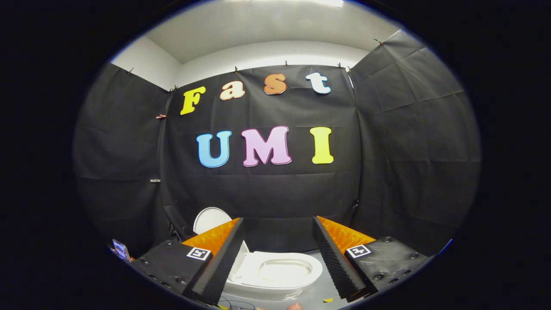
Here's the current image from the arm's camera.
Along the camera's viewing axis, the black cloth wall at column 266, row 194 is 0.963 metres out.
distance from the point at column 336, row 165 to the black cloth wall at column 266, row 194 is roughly 0.548 metres
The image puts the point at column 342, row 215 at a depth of 0.929 metres.
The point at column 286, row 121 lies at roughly 0.991 metres from the camera.
